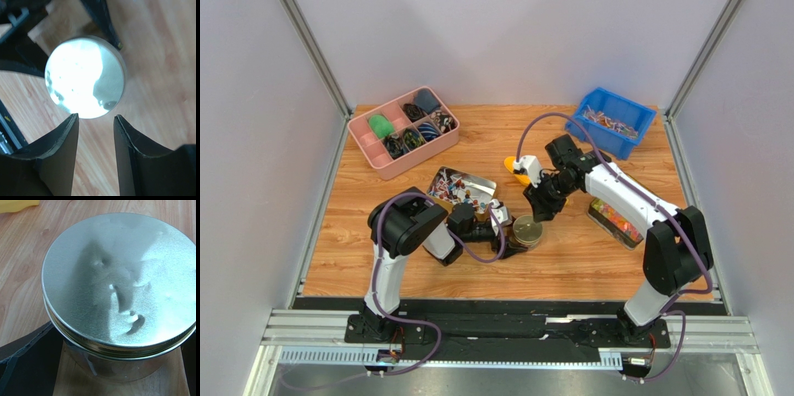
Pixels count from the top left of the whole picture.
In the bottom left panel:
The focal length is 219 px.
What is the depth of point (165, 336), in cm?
8.7
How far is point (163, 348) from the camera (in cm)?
9.1
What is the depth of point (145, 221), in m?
0.12
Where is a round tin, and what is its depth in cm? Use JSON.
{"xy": [126, 283], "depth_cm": 9.9}
